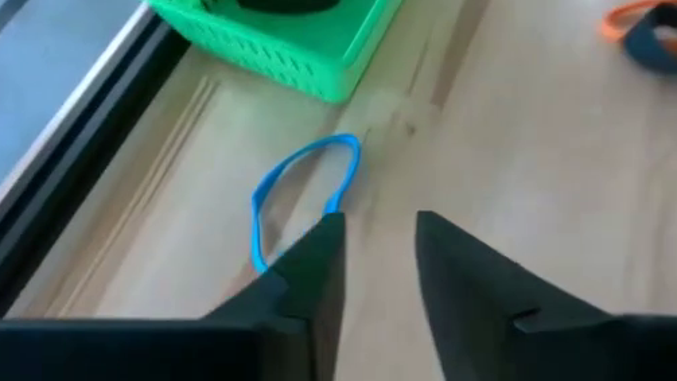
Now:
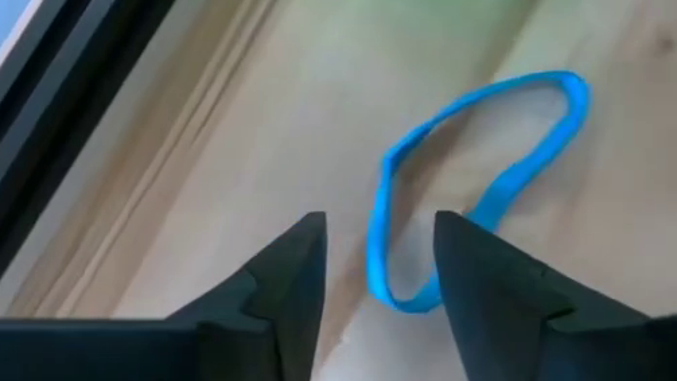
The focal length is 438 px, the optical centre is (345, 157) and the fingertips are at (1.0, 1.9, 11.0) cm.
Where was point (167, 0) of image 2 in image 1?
[128, 129]
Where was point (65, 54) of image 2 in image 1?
[63, 164]
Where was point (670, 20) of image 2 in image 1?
[412, 117]
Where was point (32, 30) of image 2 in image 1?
[45, 149]
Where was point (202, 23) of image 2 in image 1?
[149, 140]
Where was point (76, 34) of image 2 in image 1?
[71, 151]
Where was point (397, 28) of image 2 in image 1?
[265, 133]
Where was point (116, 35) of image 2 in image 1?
[95, 150]
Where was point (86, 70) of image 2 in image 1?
[76, 172]
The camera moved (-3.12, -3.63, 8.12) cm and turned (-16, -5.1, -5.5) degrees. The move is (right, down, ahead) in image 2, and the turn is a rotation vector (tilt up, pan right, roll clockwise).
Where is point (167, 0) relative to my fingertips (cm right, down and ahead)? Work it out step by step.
Match in image 1: (128, 129)
Lens distortion: small, but the point shifts too little to triangulate reliably
Depth by eye ≈ 13.1 cm
Right of the camera = (x - centre x) × depth / focal length = (167 - 345) × 13.1 / 438 = -5.3 cm
Down from the camera = (y - centre y) × depth / focal length = (0 - 157) × 13.1 / 438 = -4.7 cm
Offset = (right, down, depth) - fingertips = (-5.3, -4.7, 13.1) - (1.0, 1.9, 11.0) = (-6.3, -6.6, 2.1) cm
Would closing now pinch that exact spot? no
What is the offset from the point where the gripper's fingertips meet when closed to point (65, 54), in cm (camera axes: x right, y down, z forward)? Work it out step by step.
Match in image 1: (63, 164)
Lens distortion: small
With the camera's turn undone = (63, 164) rotated by (16, 5.1, 5.5) degrees = (111, 16)
Parallax in x = 111 - 65 = 46 px
Pixels from centre = 111 - 345 = -234 px
Depth = (focal length × move right - pixels from centre × move ahead) / parallax = (438 × (-3.12) - (-234) × 8.12) / 46 = (-1366.56 - (-1900.08)) / 46 = 533.52 / 46 = 11.6 cm
Right of the camera = (x - centre x) × depth / focal length = (65 - 345) × 11.6 / 438 = -7.4 cm
Down from the camera = (y - centre y) × depth / focal length = (54 - 157) × 11.6 / 438 = -2.7 cm
Offset = (right, down, depth) - fingertips = (-7.4, -2.7, 11.6) - (1.0, 1.9, 11.0) = (-8.4, -4.6, 0.6) cm
Would closing now pinch that exact spot? no
